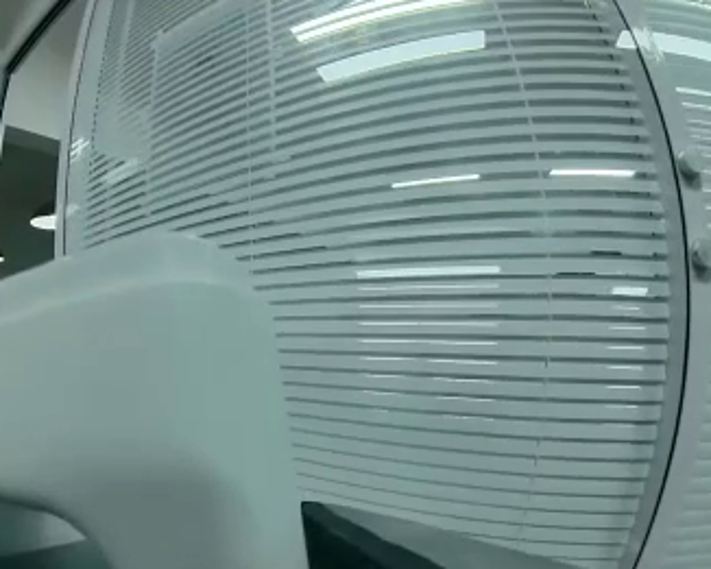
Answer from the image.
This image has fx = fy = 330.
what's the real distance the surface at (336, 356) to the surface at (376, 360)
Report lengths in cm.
Approximately 5.7cm.
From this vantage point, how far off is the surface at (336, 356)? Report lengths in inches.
Depth: 18.0in.
